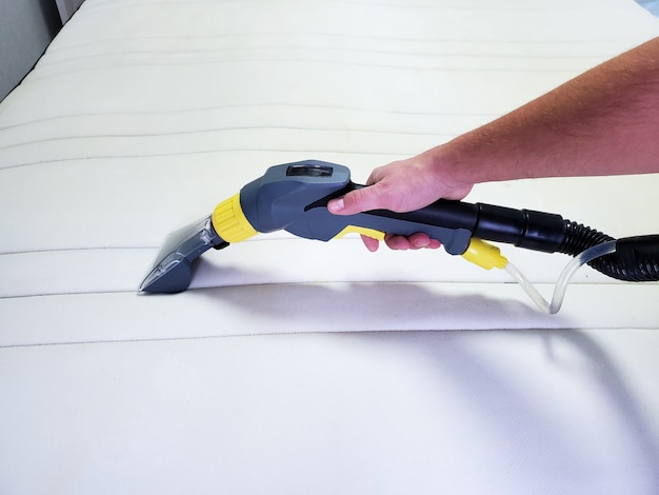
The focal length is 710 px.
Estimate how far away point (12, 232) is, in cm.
98.9
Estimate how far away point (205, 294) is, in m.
0.925
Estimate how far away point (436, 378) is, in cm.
82.8
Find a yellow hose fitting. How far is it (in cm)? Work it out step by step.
Pixel: (232, 221)
Endpoints: (222, 201), (241, 240)
Size in pixels = √((241 − 222)² + (240 − 201)²) = 43 px
True size ≈ 5.5 cm
Depth = focal length × true size ÷ size in pixels = 710 × 5.5 ÷ 43 = 90.8 cm
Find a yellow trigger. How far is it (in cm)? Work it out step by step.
Pixel: (361, 232)
Endpoints: (334, 236), (383, 234)
Size in pixels = √((383 − 334)² + (236 − 234)²) = 49 px
True size ≈ 6.4 cm
Depth = focal length × true size ÷ size in pixels = 710 × 6.4 ÷ 49 = 92.7 cm
